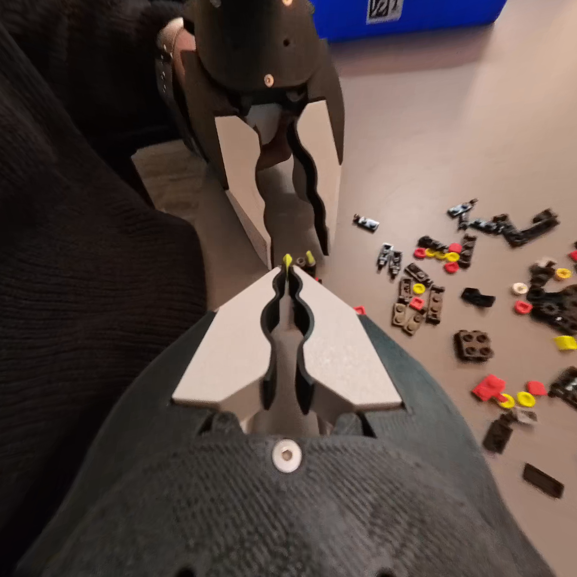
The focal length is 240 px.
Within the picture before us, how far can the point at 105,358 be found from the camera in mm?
146

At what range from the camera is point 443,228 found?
20.0 centimetres

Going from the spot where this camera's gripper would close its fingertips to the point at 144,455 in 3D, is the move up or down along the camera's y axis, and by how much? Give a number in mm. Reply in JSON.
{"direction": "down", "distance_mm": 51}

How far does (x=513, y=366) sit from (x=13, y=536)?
28.2 centimetres

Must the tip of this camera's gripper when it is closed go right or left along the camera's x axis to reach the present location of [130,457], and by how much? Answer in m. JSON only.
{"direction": "left", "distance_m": 0.034}

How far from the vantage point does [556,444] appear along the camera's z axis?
5.37 inches

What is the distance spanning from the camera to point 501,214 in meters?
0.192

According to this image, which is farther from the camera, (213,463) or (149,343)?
(149,343)

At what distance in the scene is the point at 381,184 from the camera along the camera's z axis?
22.8 centimetres

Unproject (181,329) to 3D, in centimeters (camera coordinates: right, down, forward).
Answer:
(-7.8, 3.0, 17.7)

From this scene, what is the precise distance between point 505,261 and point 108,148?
402 mm

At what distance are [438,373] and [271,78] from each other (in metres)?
0.212

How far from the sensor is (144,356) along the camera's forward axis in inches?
6.39

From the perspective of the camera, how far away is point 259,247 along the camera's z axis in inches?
6.99

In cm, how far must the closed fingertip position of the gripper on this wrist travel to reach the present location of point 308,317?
6.2

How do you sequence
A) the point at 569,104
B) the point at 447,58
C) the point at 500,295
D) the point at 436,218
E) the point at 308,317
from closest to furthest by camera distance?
the point at 308,317
the point at 500,295
the point at 436,218
the point at 569,104
the point at 447,58

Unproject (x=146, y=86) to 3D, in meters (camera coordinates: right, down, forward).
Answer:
(-0.136, -0.194, 0.232)

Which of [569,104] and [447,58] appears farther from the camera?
[447,58]

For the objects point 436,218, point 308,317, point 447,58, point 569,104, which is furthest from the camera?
point 447,58

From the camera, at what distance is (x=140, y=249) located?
191mm

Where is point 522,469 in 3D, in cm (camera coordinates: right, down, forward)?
(13.1, 10.1, 13.5)

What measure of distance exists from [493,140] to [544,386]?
216 mm

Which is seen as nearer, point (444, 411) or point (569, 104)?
point (444, 411)

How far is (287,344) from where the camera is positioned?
7.24 inches

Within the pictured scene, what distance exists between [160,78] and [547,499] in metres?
0.395

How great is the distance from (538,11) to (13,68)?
0.529 m

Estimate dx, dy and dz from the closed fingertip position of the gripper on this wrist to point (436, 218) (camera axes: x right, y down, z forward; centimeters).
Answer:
(12.5, -4.4, 5.2)
